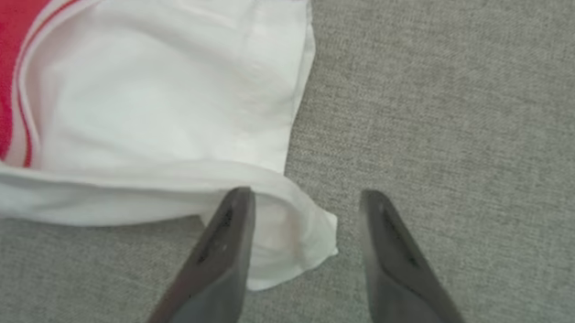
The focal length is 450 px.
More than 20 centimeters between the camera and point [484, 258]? no
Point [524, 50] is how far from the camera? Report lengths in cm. 14.8 centimeters
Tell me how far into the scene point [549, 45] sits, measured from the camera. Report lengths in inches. 5.8 inches
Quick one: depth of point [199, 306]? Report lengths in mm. 75 millimeters
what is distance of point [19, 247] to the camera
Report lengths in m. 0.143 meters
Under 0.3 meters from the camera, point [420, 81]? yes
